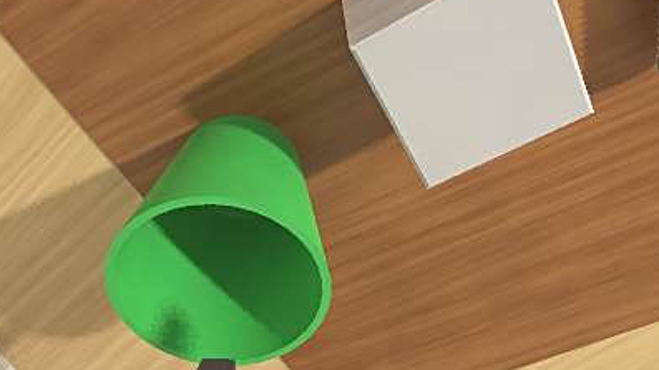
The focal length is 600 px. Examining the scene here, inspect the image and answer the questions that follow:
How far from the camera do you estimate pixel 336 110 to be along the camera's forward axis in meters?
0.258

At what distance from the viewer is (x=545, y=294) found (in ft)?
1.041

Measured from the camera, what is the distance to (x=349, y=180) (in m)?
0.276

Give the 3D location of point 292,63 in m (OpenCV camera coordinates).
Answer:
(-0.015, -0.049, 0.246)

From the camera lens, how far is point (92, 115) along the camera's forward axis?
256 millimetres

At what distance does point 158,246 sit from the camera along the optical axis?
0.236m

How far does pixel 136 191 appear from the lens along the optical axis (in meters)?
0.278

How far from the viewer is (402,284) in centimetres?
31.1

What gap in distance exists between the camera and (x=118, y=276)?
0.666 ft

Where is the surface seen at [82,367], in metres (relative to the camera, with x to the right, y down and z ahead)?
(-0.145, 0.107, 0.341)
